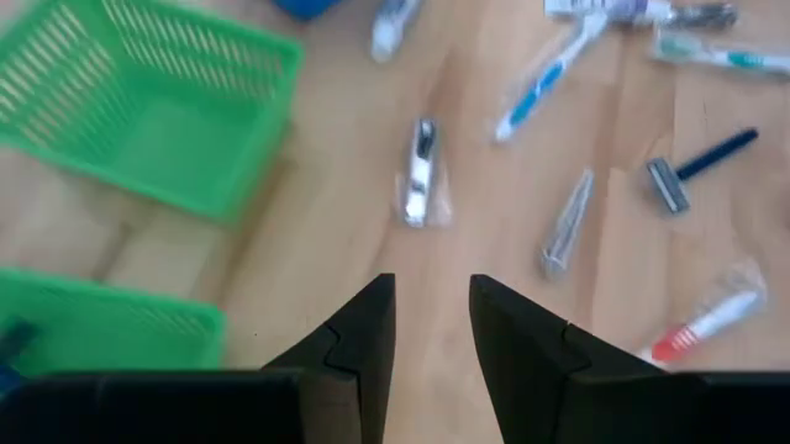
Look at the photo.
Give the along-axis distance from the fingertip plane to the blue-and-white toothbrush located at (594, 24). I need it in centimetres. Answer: Still 26.5 cm.
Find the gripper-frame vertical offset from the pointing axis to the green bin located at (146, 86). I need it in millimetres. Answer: The gripper's vertical error to the green bin located at (146, 86), expressed in its own frame, is 52 mm up.
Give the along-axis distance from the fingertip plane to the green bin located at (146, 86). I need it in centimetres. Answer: Still 18.6 cm.
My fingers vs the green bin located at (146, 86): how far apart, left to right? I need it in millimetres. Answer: Should be 181 mm to the left.
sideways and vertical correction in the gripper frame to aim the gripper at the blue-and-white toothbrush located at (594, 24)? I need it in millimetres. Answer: You'd move 149 mm to the right and 100 mm up.
